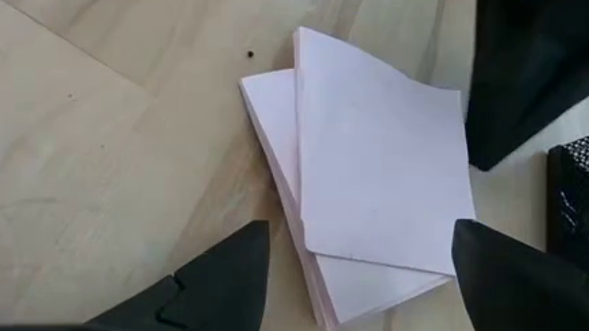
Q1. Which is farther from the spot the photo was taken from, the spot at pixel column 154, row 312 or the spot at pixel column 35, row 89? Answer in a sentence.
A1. The spot at pixel column 35, row 89 is farther.

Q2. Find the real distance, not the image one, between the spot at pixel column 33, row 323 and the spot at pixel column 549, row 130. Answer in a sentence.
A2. I'd say 0.249 metres.

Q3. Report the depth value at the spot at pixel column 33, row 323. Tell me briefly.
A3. About 0.074 metres.

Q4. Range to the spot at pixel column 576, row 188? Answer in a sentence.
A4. I'd estimate 0.201 metres.

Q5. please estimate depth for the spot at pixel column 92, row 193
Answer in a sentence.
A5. It's 0.086 metres away.

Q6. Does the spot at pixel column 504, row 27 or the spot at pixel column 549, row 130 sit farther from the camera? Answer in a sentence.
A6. The spot at pixel column 549, row 130 lies farther out.

